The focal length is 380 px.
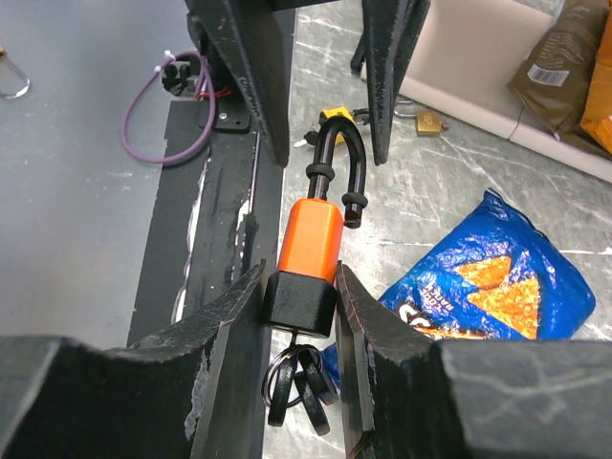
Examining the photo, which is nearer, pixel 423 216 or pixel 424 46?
pixel 423 216

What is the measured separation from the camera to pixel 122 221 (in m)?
0.458

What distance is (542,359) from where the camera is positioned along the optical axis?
0.034m

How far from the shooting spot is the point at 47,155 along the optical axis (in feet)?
1.610

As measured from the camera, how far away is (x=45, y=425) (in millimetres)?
29

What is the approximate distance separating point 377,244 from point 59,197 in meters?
0.401

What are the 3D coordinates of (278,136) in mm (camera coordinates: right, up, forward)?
(-15, 40, 165)

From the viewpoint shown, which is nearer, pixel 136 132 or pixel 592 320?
pixel 592 320

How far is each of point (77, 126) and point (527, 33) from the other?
67.4cm

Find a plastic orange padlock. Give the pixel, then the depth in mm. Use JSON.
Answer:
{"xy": [313, 234], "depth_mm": 118}

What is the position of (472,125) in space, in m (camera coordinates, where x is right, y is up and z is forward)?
(0.229, 0.145, 0.536)

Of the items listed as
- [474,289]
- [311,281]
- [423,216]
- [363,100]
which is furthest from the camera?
[363,100]

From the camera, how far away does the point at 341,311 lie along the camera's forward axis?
10.0 cm

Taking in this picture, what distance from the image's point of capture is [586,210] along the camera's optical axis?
489 mm

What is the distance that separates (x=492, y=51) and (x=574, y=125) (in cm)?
16.5

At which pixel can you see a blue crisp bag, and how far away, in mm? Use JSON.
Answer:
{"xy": [497, 277], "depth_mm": 412}

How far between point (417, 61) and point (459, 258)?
0.301 metres

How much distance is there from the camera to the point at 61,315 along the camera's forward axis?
41.3 cm

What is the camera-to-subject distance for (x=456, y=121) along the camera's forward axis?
1.763ft
